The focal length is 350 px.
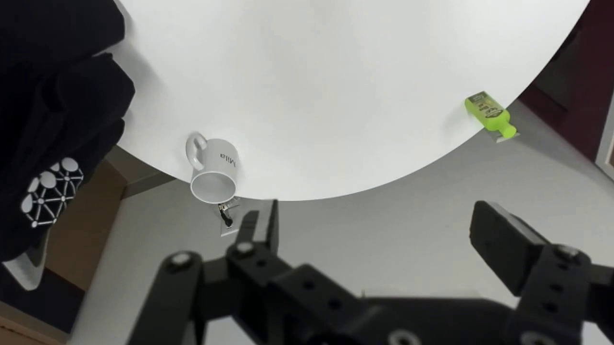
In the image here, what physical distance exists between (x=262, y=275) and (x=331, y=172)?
25.39 inches

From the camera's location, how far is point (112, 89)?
0.47 metres

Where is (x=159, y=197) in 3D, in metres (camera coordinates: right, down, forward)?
(-0.645, 0.110, 1.542)

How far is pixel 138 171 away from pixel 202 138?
1193 millimetres

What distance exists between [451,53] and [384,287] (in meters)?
0.54

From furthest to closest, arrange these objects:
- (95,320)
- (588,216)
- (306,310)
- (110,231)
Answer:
1. (110,231)
2. (95,320)
3. (588,216)
4. (306,310)

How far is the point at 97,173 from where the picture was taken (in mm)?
1537

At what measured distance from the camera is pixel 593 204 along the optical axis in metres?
0.84

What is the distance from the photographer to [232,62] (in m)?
0.56

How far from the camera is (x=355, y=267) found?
2.982 feet

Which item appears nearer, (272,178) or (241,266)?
(241,266)

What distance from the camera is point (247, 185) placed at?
2.431 ft

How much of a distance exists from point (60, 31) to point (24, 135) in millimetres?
136

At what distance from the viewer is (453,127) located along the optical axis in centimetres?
70.5

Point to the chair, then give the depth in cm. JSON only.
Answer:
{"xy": [29, 268], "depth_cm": 37.8}

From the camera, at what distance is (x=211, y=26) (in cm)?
52.5

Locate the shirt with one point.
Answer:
(66, 95)

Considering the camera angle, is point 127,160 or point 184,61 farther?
point 127,160

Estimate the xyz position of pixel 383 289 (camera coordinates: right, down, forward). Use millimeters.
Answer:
(184, 279, 843)
